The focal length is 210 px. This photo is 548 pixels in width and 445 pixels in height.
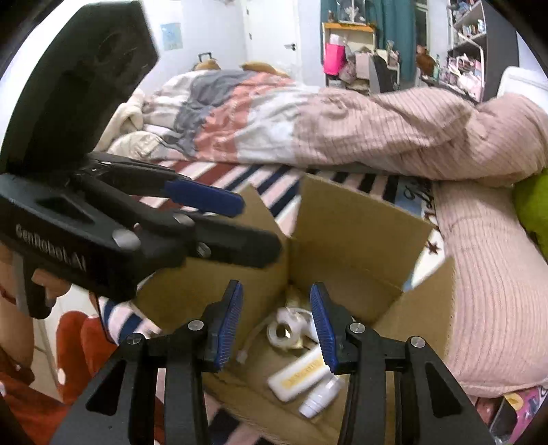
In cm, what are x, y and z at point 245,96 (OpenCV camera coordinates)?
(-9.3, -44.8, 57.8)

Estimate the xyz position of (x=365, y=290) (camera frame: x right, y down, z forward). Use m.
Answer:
(0.096, 0.058, 0.199)

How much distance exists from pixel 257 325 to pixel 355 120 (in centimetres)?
44.0

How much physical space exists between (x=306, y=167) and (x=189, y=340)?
0.503 m

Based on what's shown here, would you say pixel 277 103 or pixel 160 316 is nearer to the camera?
pixel 160 316

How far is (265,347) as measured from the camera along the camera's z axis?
0.235 metres

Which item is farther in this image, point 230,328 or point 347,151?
point 347,151

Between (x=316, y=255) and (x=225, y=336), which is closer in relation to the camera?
(x=225, y=336)

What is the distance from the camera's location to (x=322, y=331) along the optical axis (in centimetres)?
8.6

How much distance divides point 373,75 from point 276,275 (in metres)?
1.877

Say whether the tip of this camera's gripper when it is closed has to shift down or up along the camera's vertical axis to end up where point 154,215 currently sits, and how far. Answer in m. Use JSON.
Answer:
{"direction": "up", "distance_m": 0.043}

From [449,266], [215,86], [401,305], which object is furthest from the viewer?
[215,86]

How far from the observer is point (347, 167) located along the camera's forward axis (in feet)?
1.601

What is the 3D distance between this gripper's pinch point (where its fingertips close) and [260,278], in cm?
8.7

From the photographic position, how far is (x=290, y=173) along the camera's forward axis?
0.506m

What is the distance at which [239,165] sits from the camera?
549 mm

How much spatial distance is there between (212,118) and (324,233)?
537mm

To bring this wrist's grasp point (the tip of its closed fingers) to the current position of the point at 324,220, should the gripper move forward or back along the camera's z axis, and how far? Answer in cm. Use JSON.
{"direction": "forward", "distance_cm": 6.4}

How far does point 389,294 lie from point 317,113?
0.423 metres

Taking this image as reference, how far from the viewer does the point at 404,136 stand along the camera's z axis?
32.2 cm

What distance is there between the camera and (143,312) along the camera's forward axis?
4.63 inches

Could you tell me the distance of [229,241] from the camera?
0.090m

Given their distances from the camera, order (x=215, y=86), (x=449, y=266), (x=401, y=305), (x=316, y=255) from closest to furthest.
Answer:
1. (x=449, y=266)
2. (x=401, y=305)
3. (x=316, y=255)
4. (x=215, y=86)

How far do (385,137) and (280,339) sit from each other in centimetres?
40.2

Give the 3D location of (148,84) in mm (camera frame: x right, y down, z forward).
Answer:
(-1373, -1638, 1576)

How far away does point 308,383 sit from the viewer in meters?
0.185

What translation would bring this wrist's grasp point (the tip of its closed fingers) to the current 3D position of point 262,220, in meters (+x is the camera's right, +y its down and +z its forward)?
(-0.012, -0.049, 0.071)
